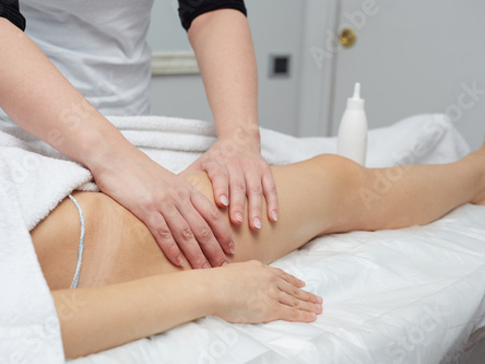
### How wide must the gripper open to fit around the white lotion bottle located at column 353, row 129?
Looks like 0.2 ft.

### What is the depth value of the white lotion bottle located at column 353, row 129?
The camera is 6.0 ft from the white lotion bottle located at column 353, row 129.

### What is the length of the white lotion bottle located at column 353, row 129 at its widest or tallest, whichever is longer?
0.6 ft end to end.

